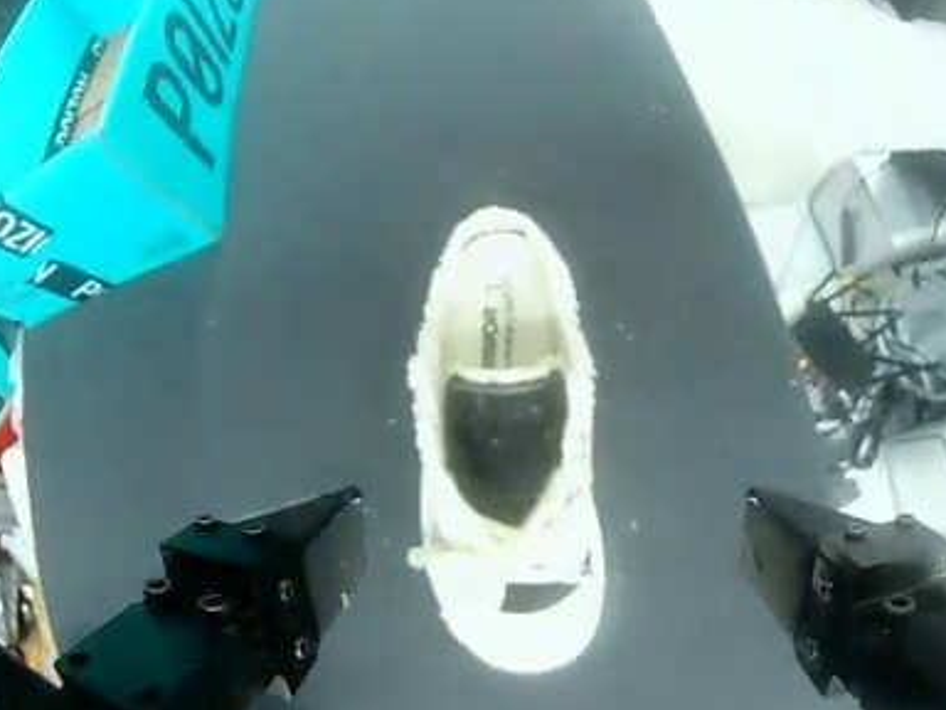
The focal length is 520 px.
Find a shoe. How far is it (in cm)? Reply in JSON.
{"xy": [484, 331], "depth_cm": 30.3}
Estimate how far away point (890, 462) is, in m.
0.89
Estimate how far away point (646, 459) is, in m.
0.30
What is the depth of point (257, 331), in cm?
32.5
